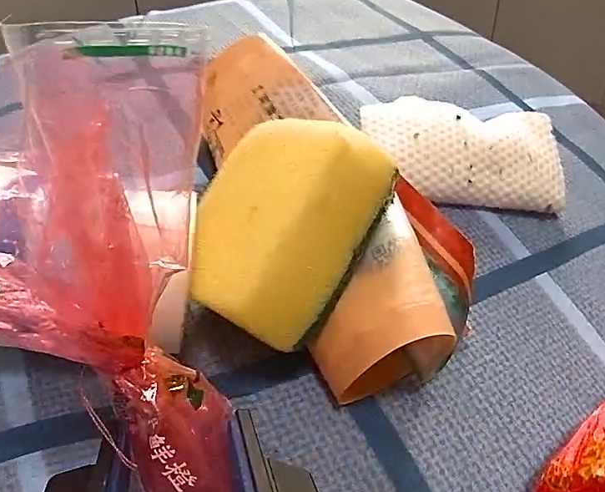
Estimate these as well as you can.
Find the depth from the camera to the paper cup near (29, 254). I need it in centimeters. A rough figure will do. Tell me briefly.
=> 9 cm or so.
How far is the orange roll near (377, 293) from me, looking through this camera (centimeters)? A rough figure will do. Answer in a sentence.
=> I'd say 15 cm.
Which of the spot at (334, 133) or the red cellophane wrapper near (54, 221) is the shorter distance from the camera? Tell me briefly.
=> The red cellophane wrapper near (54, 221).
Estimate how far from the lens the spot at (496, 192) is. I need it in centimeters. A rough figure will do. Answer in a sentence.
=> It's 23 cm away.
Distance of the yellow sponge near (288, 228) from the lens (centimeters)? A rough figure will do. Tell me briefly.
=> Maybe 14 cm.
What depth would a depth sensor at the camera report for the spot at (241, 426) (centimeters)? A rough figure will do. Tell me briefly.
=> Estimated at 10 cm.
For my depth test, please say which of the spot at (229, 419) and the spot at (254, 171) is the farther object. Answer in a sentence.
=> The spot at (254, 171) lies farther out.
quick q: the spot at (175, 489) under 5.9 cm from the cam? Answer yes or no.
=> No
